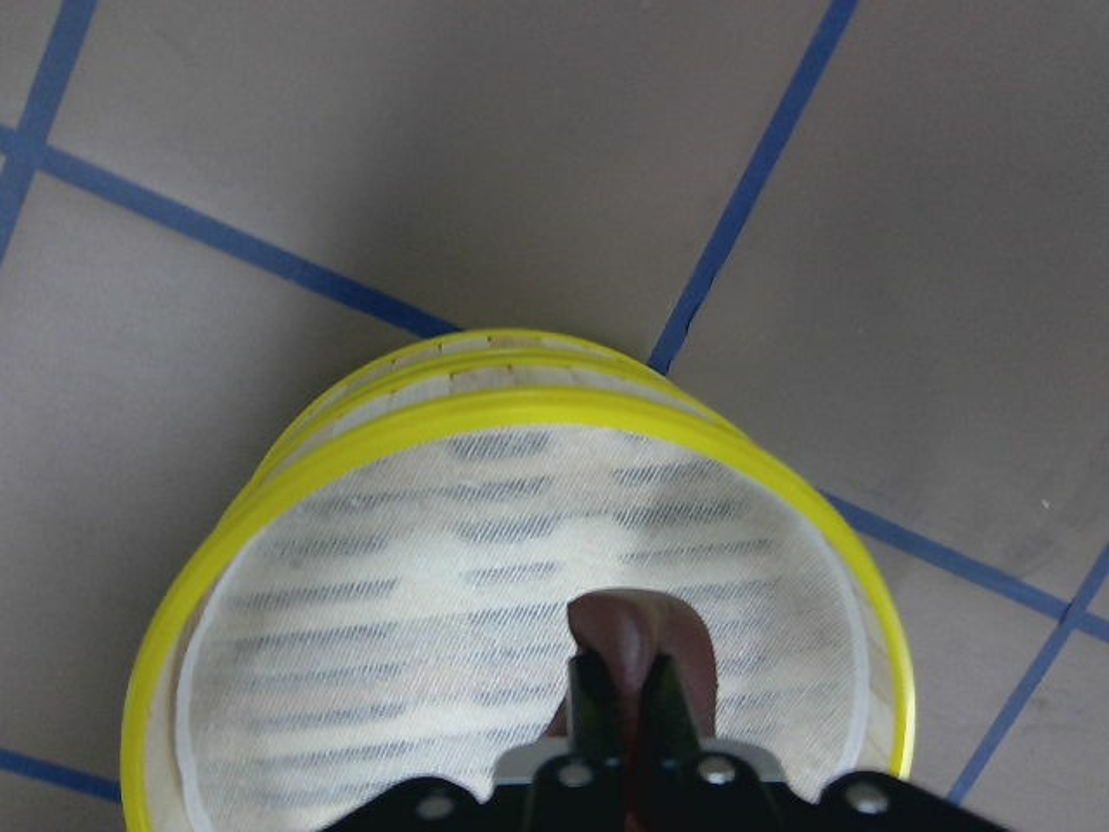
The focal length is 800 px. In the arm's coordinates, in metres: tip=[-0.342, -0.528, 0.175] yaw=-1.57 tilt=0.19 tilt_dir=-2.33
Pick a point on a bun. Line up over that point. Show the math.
Bun: pixel (645, 649)
Going straight down, the gripper lands at: (560, 540)
Offset right in the image ≈ 0.003 m
Offset up in the image ≈ 0.016 m (measured parallel to the ground, though from here the point appears below the landing spot)
Image right, in the arm's axes = (cos(yaw), sin(yaw)) = (cos(-1.57), sin(-1.57)) = (0.001, -1.000)
Image up, in the arm's axes = (-sin(yaw), cos(yaw)) = (1.000, 0.001)
Move = offset right × image right + offset up × image up = 0.003 × (0.001, -1.000) + 0.016 × (1.000, 0.001) = (0.016, -0.003) m
New position = tip + move = (-0.342, -0.528) + (0.016, -0.003) = (-0.326, -0.531) m
Length of the move = √(0.016² + (-0.003)²) = 0.016 m
Lined up already (within 0.02 m)? 0.016 < 0.02, so yes
